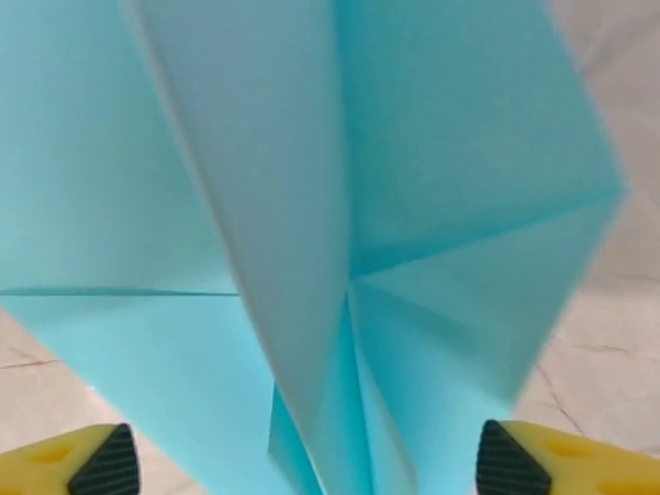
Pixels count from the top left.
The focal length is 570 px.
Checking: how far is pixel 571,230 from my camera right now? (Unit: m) 0.117 m, roughly.
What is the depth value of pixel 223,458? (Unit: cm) Close to 13.7 cm.
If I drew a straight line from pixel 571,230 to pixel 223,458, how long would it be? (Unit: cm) Estimated: 9.5 cm.
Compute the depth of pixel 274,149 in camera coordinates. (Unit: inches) It's about 4.0 in away.
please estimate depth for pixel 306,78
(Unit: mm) That's 102 mm.
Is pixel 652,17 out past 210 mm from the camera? No.
